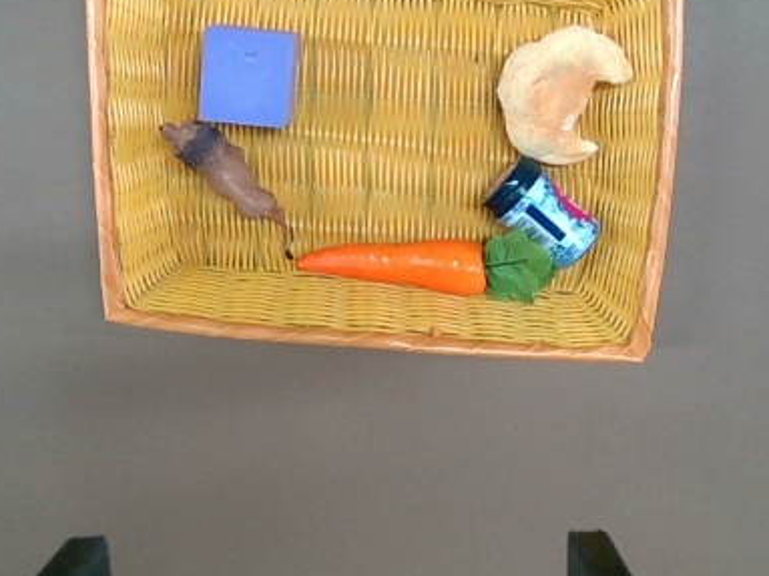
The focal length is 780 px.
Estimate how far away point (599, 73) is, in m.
0.54
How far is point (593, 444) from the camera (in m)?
0.63
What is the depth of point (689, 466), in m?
0.63
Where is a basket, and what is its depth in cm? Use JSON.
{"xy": [410, 13], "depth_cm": 56.7}
